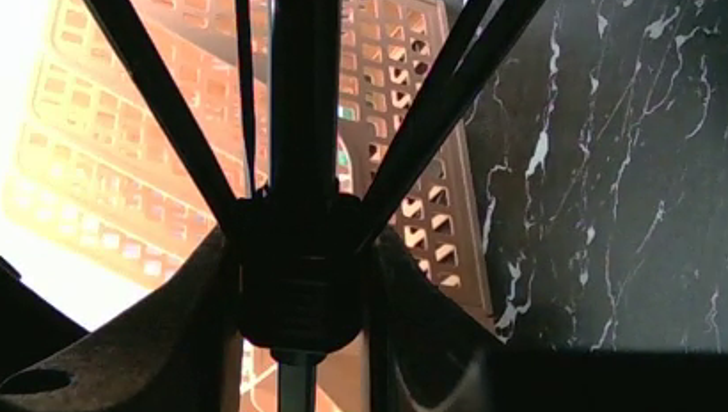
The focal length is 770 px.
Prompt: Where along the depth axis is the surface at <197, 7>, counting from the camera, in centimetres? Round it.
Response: Around 47 cm.

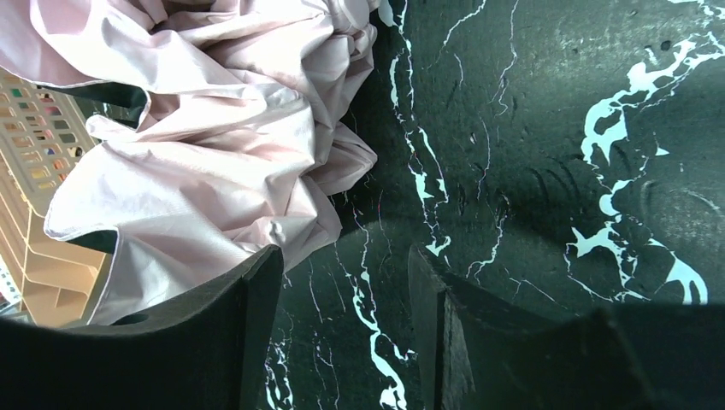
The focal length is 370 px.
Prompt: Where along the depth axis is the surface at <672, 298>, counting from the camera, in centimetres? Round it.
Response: Around 16 cm.

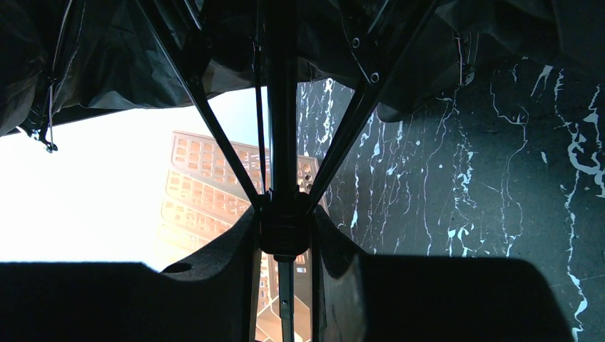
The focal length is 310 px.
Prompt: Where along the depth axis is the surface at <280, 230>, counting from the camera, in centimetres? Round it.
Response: Around 13 cm.

